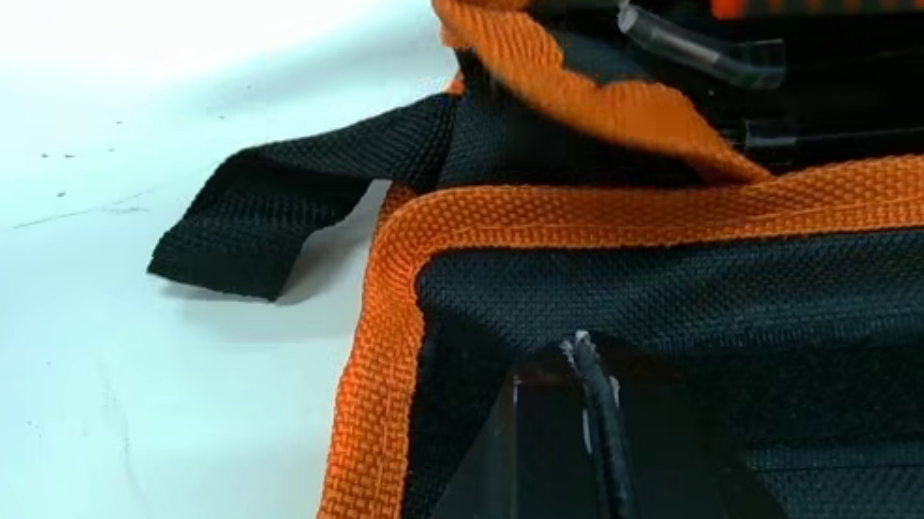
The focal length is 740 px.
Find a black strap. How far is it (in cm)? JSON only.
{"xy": [265, 218], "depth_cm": 12.2}
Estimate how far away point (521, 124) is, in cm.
11.8
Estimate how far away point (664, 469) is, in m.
0.067
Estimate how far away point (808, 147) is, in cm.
11.1
